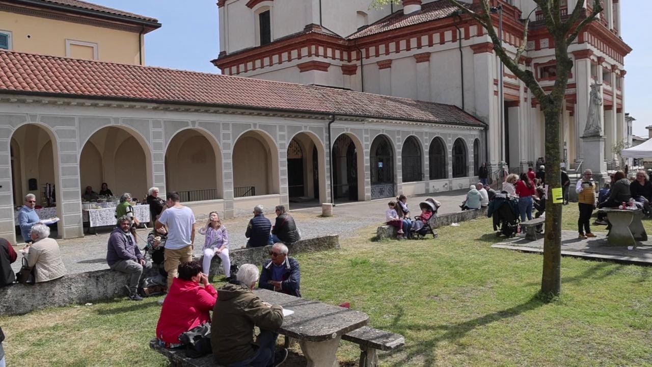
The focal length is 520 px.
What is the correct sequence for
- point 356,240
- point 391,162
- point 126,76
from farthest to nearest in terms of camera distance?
point 391,162 → point 126,76 → point 356,240

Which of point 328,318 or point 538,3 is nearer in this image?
point 328,318

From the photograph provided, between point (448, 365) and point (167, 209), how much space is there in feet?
14.4

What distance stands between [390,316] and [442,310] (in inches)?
28.2

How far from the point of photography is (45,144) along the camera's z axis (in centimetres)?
1705

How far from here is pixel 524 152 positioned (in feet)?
108

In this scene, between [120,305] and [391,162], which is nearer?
[120,305]

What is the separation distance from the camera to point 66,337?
6.12 m

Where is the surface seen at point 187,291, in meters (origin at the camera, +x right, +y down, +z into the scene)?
(-1.30, 1.01, 4.90)

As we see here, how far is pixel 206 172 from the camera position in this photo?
21.3m

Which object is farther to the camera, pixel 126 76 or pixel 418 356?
pixel 126 76

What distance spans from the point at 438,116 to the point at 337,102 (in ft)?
21.8

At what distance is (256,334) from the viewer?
5.93 metres

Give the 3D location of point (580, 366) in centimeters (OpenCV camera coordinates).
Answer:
(230, 165, 473)

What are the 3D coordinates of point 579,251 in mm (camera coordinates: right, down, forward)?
(4709, 1261, 9680)

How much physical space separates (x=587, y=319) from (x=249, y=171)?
58.9ft

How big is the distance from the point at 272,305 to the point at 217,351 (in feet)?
2.66

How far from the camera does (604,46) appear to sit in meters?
35.4

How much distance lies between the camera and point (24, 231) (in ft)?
33.5

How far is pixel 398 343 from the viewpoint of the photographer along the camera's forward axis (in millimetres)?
4492

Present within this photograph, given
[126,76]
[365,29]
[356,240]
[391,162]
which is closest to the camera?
[356,240]

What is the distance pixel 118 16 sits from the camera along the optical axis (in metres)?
22.8

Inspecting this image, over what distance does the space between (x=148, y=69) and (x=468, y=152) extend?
17588mm
